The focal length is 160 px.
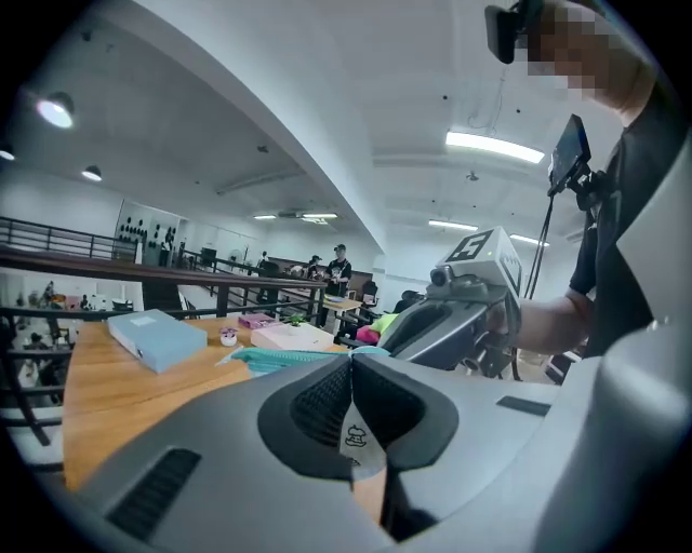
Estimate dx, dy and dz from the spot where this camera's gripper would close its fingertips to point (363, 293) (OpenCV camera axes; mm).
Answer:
(535, 562, 5274)

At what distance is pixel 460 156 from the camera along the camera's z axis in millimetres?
2020

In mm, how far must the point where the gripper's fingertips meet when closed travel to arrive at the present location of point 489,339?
139

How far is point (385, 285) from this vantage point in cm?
534.0

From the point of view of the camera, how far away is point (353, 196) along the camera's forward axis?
225.8 centimetres

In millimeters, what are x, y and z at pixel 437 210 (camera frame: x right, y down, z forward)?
(2436, -1762, 3944)

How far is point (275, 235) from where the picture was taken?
6.32 metres

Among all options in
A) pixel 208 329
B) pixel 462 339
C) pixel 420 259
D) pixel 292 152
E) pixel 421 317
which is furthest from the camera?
pixel 420 259

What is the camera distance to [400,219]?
495.6 centimetres

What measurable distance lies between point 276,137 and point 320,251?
4799 mm

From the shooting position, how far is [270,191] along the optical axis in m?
4.46

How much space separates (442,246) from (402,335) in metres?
5.54

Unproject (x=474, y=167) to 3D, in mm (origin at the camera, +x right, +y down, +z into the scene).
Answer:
(2184, -1851, 2098)

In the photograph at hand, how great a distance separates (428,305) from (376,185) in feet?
12.13

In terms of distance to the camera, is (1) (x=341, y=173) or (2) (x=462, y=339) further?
(1) (x=341, y=173)

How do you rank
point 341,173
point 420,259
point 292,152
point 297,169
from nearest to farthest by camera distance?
1. point 292,152
2. point 341,173
3. point 297,169
4. point 420,259

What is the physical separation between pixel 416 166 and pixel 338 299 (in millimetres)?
2726

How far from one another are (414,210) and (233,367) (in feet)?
15.16

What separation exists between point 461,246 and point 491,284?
0.07m

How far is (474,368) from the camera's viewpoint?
0.14 meters

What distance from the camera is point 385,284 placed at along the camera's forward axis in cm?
534.0

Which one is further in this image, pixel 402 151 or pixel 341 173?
pixel 402 151

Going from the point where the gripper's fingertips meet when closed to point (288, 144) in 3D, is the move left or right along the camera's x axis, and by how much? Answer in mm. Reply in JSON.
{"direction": "left", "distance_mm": 504}

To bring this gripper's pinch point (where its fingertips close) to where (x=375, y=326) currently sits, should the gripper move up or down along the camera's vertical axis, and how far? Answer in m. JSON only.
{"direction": "down", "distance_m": 0.403}

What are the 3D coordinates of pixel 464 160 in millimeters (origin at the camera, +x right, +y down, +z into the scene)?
(1962, -1929, 2061)

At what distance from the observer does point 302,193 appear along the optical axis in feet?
14.57

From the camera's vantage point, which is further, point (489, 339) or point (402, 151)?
point (402, 151)
